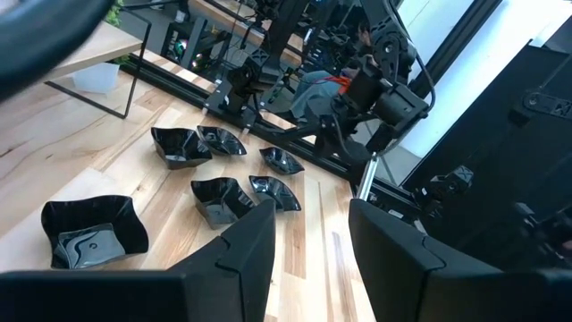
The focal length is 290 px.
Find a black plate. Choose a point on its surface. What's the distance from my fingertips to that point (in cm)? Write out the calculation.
Where the fingertips would meet: pixel (314, 214), depth ≈ 11.0 cm
Black plate: pixel (94, 229), depth ≈ 33.0 cm
Forward = object depth − fingertip depth = 33.0 − 11.0 = 22.0 cm
Right of the fingertips ≈ -23.3 cm
Down from the fingertips ≈ 5.6 cm
Straight-line distance = √(forward² + right² + down²) = √(22.0² + (-23.3)² + 5.6²) = 32.5 cm
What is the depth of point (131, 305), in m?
0.036
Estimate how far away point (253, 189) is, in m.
0.547
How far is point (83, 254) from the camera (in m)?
0.305
